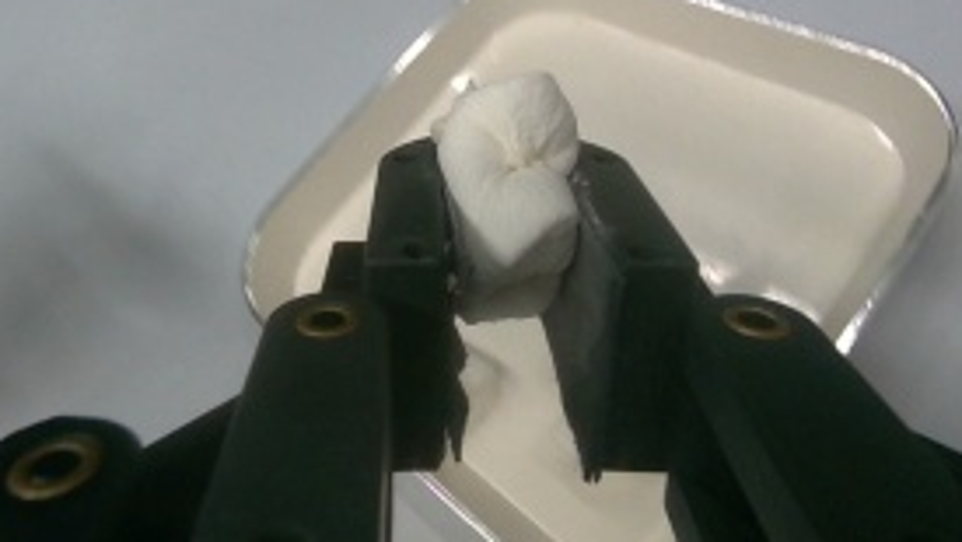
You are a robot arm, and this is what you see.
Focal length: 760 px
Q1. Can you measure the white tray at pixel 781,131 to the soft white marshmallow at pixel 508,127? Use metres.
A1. Roughly 0.135 metres in a straight line.

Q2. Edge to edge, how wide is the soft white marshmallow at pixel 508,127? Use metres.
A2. roughly 0.014 metres

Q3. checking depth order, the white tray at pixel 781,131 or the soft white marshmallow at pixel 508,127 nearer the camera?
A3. The soft white marshmallow.

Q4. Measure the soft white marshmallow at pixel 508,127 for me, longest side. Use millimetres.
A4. around 32 millimetres

